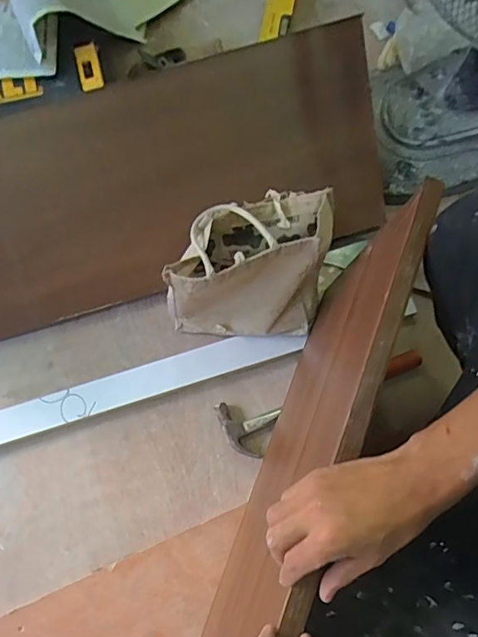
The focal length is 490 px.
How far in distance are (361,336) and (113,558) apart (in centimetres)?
47.2

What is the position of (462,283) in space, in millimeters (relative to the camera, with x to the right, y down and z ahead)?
(215, -26, 508)

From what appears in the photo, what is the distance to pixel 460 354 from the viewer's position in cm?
53.7

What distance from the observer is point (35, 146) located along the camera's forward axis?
2.340 feet

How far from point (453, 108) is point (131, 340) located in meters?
0.65

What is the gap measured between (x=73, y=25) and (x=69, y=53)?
4.1 centimetres

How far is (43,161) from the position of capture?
72.0 centimetres

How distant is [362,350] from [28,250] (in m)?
0.50

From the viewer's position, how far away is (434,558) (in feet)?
1.55

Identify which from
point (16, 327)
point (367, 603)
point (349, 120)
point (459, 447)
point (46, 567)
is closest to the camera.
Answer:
point (459, 447)

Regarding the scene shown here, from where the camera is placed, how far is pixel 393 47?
987 millimetres

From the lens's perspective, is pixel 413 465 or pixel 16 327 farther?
pixel 16 327

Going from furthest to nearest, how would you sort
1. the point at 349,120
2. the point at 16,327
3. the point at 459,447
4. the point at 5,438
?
the point at 349,120 > the point at 16,327 > the point at 5,438 > the point at 459,447

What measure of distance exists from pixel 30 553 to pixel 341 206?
748 millimetres

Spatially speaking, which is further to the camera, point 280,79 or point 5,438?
point 280,79

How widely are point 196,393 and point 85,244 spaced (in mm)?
281

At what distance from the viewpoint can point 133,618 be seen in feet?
2.00

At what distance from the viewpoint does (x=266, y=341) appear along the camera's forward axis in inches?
30.66

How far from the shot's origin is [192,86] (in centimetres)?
77.5

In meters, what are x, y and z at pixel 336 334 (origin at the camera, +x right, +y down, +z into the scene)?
(0.132, 0.031, 0.693)

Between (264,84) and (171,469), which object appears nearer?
(171,469)

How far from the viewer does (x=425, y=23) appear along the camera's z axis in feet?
3.22

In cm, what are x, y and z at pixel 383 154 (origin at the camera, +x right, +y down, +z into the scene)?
(23.2, -25.0, 89.5)
